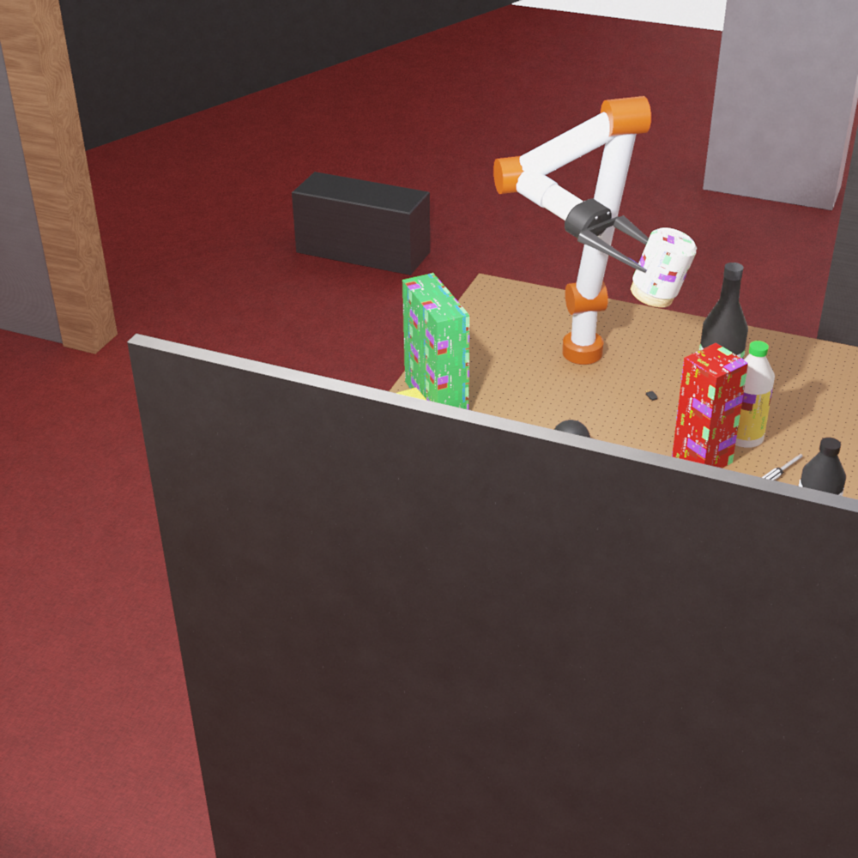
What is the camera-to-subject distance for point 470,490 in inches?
59.10

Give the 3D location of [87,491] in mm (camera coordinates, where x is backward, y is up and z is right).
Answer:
(-3471, -163, -893)

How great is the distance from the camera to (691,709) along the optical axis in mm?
1560

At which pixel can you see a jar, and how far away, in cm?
(663, 267), 201.4 cm

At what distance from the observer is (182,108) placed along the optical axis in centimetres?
540.5

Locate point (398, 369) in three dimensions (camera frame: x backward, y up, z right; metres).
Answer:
(-3.918, 0.176, -0.090)

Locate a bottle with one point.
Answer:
(755, 397)

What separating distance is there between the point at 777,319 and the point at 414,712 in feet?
8.853

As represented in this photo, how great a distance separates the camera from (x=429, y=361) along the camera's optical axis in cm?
228.5

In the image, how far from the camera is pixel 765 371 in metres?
2.195

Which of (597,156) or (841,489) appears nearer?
(841,489)

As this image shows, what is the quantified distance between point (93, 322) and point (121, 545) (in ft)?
3.025

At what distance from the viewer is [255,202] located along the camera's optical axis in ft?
15.744

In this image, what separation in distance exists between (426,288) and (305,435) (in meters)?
0.788

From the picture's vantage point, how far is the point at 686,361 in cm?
212.8

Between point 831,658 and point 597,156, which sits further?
point 597,156

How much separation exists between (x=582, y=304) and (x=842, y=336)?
1.443 metres

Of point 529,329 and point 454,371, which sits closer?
point 454,371

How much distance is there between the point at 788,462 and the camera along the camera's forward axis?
222.3cm
